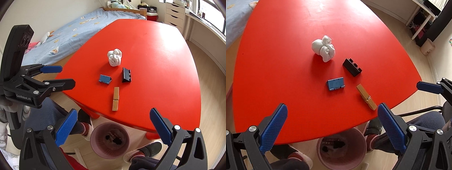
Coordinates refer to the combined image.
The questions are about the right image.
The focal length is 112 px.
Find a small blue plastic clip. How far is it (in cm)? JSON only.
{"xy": [335, 83], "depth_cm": 20.9}
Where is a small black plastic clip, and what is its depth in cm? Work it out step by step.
Pixel: (352, 67)
Edge pixels: (344, 59), (358, 74)
Apparent size = sqrt((358 - 344)**2 + (74 - 59)**2) = 21 px
Real size ~ 4.2 cm
Distance from the camera = focal length * real size / apparent size = 112 * 4.2 / 21 = 22.4 cm
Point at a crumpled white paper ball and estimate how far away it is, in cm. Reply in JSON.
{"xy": [323, 48], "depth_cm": 21.4}
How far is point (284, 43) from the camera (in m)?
0.249
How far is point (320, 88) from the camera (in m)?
0.209
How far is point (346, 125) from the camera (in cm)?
18.2
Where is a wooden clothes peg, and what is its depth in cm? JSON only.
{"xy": [366, 97], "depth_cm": 20.8}
